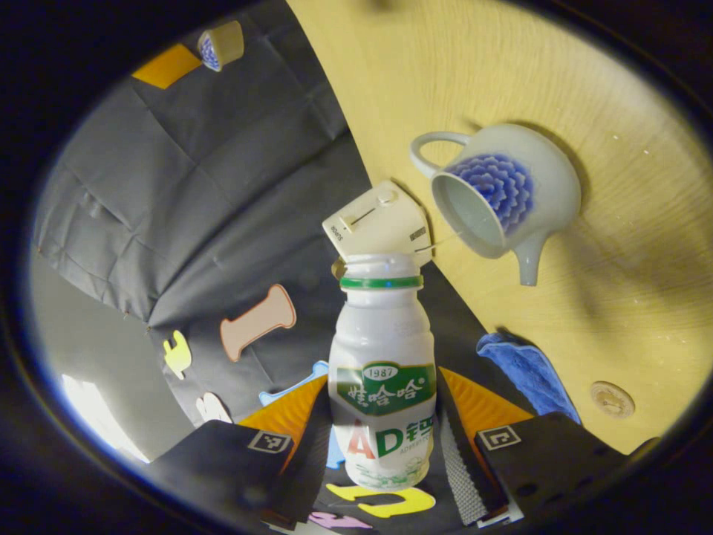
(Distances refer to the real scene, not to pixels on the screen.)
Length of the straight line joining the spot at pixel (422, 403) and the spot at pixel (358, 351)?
0.044 m.

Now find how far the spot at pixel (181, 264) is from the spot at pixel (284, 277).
0.463 m.

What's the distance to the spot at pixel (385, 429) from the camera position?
0.087 m.

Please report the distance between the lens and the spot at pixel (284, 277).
0.638 m.

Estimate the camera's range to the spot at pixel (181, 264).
0.710 m.

